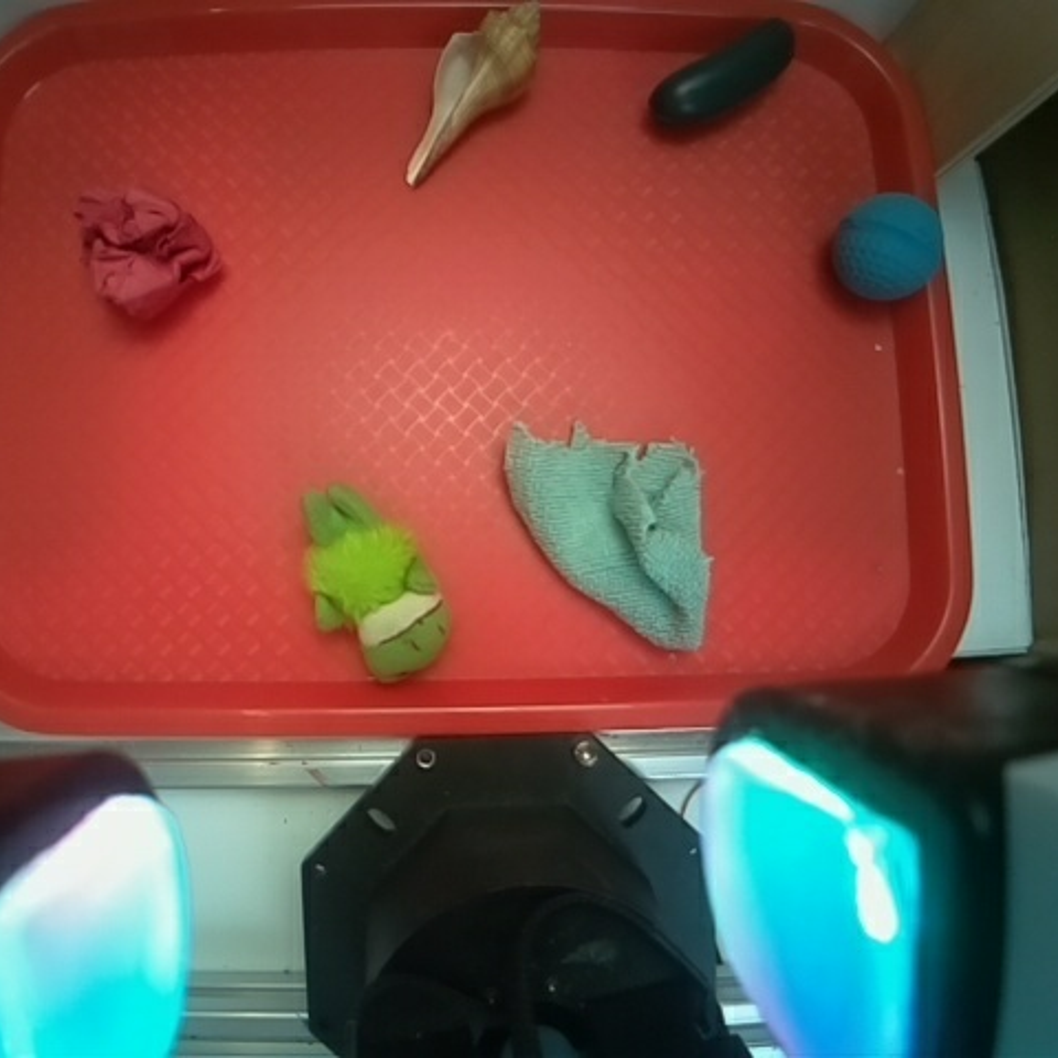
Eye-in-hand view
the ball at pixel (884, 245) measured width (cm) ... 4.0
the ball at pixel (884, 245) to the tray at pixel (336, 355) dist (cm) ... 21.5
